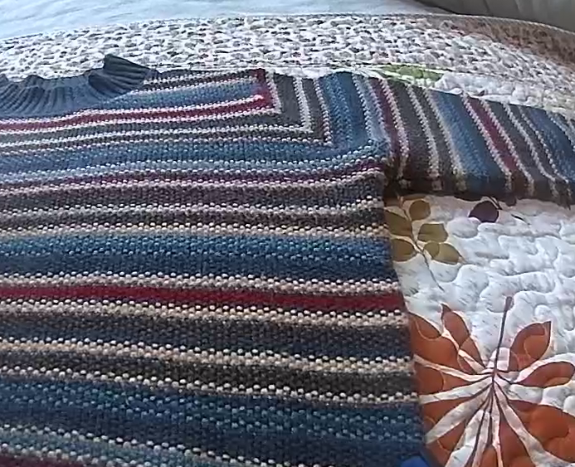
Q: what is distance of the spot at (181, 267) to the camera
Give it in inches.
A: 11.1 inches
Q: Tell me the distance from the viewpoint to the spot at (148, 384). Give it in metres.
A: 0.229 metres
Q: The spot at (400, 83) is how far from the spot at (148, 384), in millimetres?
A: 380 millimetres
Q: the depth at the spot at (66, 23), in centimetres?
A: 64.0 centimetres
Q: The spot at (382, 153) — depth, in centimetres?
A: 36.2 centimetres
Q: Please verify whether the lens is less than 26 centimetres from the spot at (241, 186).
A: no
